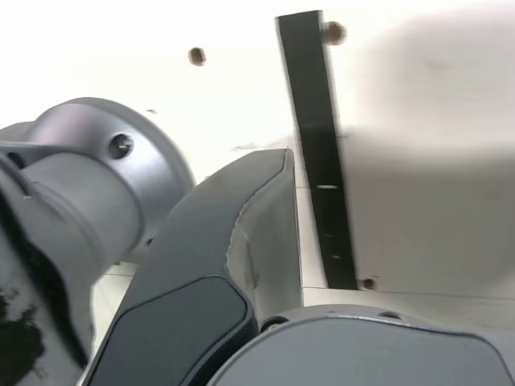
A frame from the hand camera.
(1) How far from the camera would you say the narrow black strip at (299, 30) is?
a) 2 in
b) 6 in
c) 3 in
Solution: b
